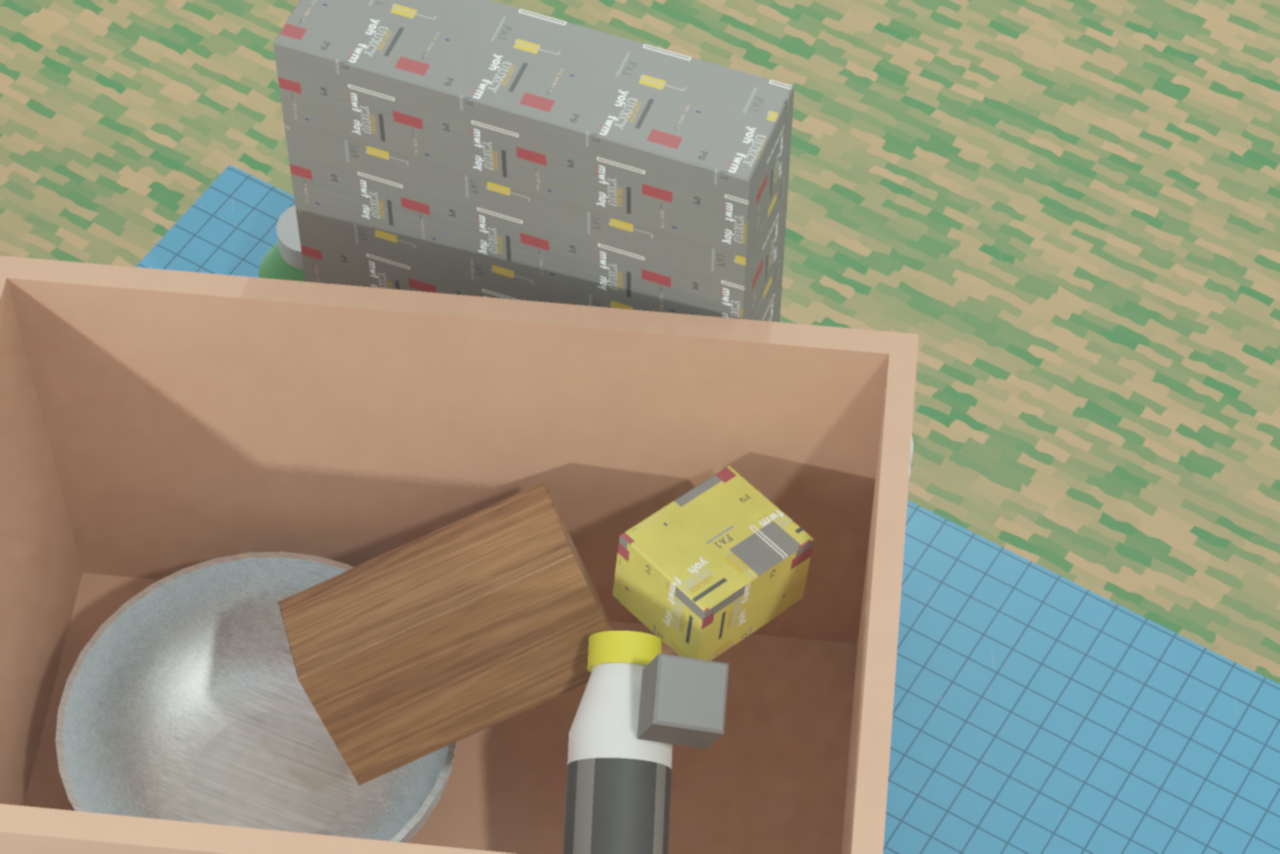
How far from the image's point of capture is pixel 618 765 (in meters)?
1.247

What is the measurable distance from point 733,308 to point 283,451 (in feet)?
0.721

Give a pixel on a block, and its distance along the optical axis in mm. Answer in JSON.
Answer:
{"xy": [446, 634], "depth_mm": 1273}

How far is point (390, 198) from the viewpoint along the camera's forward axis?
1.276m

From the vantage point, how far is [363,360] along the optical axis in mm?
1282

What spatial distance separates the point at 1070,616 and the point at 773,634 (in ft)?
0.450

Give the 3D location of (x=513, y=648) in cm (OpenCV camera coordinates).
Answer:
(-5.2, 9.1, 128.5)

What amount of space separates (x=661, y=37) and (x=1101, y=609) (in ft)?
3.704

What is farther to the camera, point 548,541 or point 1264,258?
point 1264,258

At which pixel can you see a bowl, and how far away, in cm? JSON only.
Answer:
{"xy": [222, 714], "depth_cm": 138.8}

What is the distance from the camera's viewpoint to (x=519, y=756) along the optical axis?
1382mm

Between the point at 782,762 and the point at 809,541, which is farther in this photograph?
the point at 782,762

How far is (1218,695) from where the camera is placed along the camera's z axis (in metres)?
1.404

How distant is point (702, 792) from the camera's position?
137.1 cm

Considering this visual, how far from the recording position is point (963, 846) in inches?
53.50

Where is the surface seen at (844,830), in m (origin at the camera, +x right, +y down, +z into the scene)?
(0.087, 0.171, 1.320)

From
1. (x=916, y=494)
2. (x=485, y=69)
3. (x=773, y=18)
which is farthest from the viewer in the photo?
(x=773, y=18)

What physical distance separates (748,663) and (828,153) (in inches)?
41.12

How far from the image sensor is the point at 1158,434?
7.362 feet
